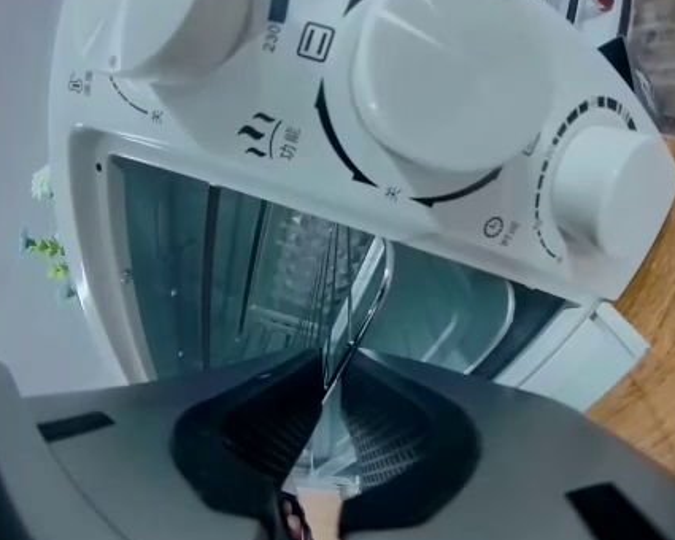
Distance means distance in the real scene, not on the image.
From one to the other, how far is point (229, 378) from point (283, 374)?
19 millimetres

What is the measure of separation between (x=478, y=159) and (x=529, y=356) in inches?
5.25

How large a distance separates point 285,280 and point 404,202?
1.162ft

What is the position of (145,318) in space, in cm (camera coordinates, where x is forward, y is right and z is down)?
(11.2, -10.5, 3.0)

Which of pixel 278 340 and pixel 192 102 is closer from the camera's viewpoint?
pixel 192 102

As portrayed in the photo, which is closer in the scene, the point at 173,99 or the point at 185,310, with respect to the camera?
the point at 173,99

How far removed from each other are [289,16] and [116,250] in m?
0.104

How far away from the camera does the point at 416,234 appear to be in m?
0.062

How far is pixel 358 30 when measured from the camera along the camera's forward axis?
0.032 metres

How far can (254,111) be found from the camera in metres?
0.043

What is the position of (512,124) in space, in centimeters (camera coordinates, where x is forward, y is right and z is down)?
(3.5, 3.5, -2.7)

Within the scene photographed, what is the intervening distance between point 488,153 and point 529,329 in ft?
0.426

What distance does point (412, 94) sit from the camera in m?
0.036

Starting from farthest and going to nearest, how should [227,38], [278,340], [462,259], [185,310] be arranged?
[278,340] → [185,310] → [462,259] → [227,38]

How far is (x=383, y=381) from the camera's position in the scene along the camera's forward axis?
82mm

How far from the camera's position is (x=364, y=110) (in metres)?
0.040

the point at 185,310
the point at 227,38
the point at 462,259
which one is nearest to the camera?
the point at 227,38

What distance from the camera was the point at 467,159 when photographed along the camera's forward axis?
1.59 inches

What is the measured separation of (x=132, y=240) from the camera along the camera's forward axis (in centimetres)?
8.4

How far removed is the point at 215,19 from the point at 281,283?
38.1cm

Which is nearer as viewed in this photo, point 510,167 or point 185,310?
point 510,167

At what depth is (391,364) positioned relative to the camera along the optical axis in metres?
0.091

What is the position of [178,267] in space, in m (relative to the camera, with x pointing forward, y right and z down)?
(0.131, -0.096, 0.001)
